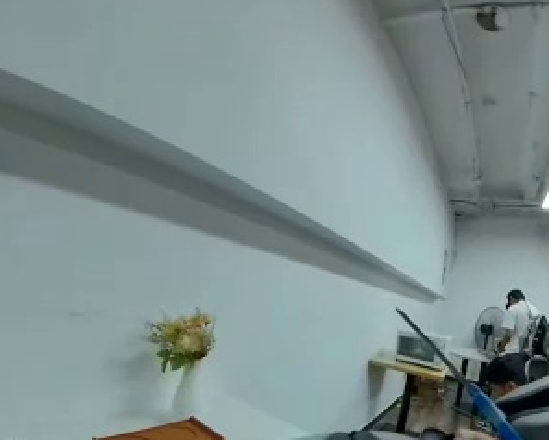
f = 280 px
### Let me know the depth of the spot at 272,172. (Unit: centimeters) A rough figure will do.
98

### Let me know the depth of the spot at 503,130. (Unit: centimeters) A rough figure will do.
243

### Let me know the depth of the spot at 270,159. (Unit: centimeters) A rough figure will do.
98

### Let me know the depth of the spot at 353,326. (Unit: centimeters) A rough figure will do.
173

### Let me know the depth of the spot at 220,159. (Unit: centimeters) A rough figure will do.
83

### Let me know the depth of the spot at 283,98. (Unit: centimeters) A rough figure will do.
103

